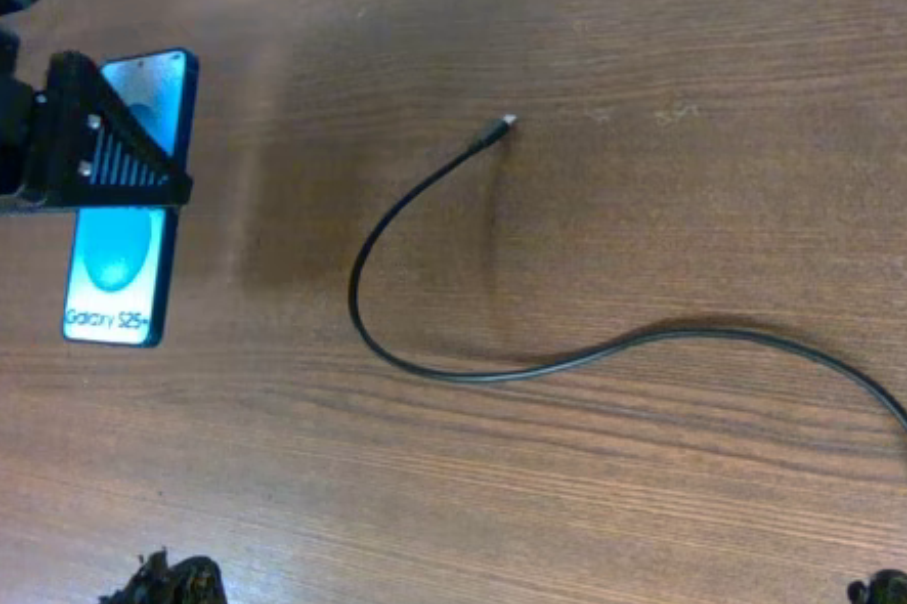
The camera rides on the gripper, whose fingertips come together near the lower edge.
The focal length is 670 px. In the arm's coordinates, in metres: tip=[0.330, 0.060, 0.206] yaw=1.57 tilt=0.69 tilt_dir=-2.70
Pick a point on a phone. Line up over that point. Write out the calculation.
Phone: at (115, 304)
Spot straight below the gripper: (714, 518)
Offset right in the image ≈ -0.279 m
Offset up in the image ≈ 0.101 m
Image right, in the arm's axes = (cos(yaw), sin(yaw)) = (cos(1.57), sin(1.57)) = (0.001, 1.000)
Image up, in the arm's axes = (-sin(yaw), cos(yaw)) = (-1.000, 0.001)
Move = offset right × image right + offset up × image up = -0.279 × (0.001, 1.000) + 0.101 × (-1.000, 0.001) = (-0.101, -0.279) m
Goal = tip + move = (0.330, 0.060) + (-0.101, -0.279) = (0.229, -0.219) m
Length of the move = √((-0.101)² + (-0.279)²) = 0.297 m
Lined up to begin with (within 0.02 m)? 0.297 ≥ 0.02, so no
